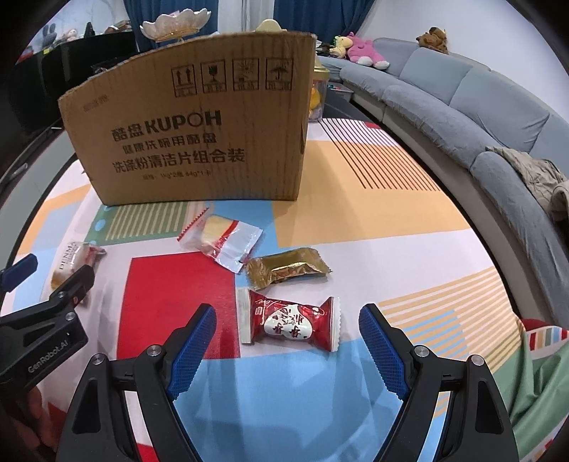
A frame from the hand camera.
What's the distance from my viewpoint to the upright brown cardboard box near <198, 135> (centimeters)?
about 14.3 cm
Point to a red wrapper, then give the depth in centimeters.
<290, 320>, 12.0 cm
